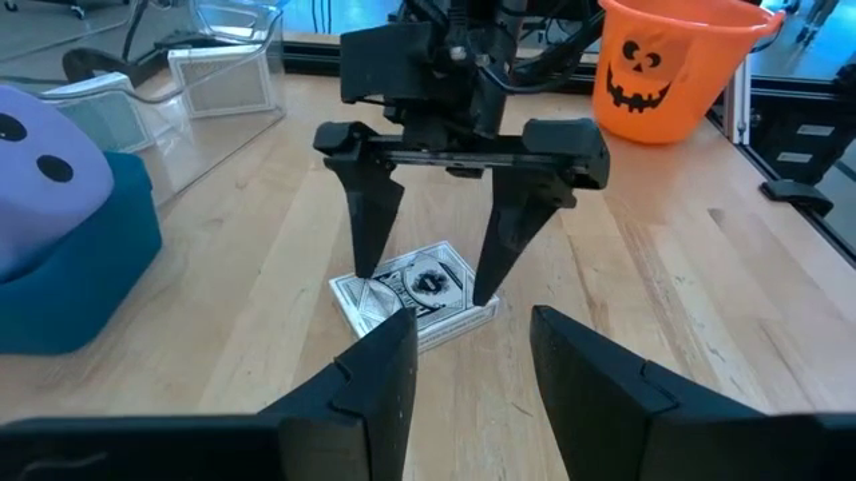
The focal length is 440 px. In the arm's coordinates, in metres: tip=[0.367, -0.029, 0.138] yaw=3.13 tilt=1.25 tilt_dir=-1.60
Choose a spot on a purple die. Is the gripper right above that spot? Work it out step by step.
Purple die: pixel (55, 169)
Where the gripper would land: below the image
Offset right in the image ≈ -0.211 m
Offset up in the image ≈ 0.131 m
Image right, in the arm's axes = (cos(yaw), sin(yaw)) = (cos(3.13), sin(3.13)) = (-1.000, 0.012)
Image up, in the arm's axes = (-sin(yaw), cos(yaw)) = (-0.012, -1.000)
Move = offset right * image right + offset up * image up = -0.211 * (-1.000, 0.012) + 0.131 * (-0.012, -1.000) = (0.209, -0.134) m
Goal = tip + move = (0.367, -0.029) + (0.209, -0.134) = (0.576, -0.163) m
Distance to move = sqrt(0.209^2 + (-0.134)^2) = 0.248 m
Lined up (within 0.02 m)? 0.248 >= 0.02, so no
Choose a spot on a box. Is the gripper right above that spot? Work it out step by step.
Box: pixel (423, 281)
Where the gripper would land: below the image
Offset right in the image ≈ -0.008 m
Offset up in the image ≈ 0.139 m
Image right, in the arm's axes = (cos(yaw), sin(yaw)) = (cos(3.13), sin(3.13)) = (-1.000, 0.012)
Image up, in the arm's axes = (-sin(yaw), cos(yaw)) = (-0.012, -1.000)
Move = offset right * image right + offset up * image up = -0.008 * (-1.000, 0.012) + 0.139 * (-0.012, -1.000) = (0.006, -0.139) m
Goal = tip + move = (0.367, -0.029) + (0.006, -0.139) = (0.373, -0.168) m
Distance to move = sqrt(0.006^2 + (-0.139)^2) = 0.139 m
Lined up (within 0.02 m)? 0.139 >= 0.02, so no
